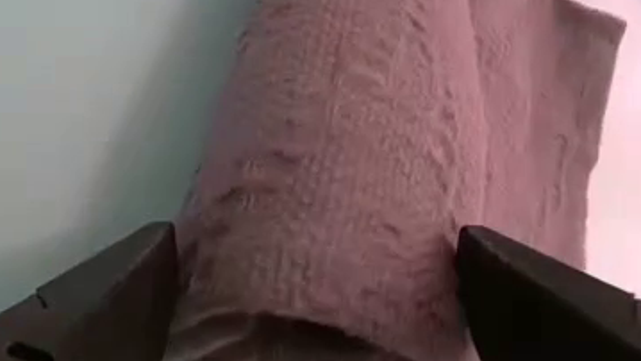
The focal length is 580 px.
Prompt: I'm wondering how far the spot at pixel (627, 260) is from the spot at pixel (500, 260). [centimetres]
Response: They're about 30.1 cm apart.

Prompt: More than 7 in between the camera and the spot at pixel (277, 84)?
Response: No.

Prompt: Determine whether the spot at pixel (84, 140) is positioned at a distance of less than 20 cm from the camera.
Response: Yes.

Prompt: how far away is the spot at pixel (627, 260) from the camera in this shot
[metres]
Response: Close to 0.353 m.

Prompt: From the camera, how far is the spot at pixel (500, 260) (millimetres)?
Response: About 92 mm from the camera.

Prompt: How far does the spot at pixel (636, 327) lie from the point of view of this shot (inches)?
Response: I'd say 2.8 in.

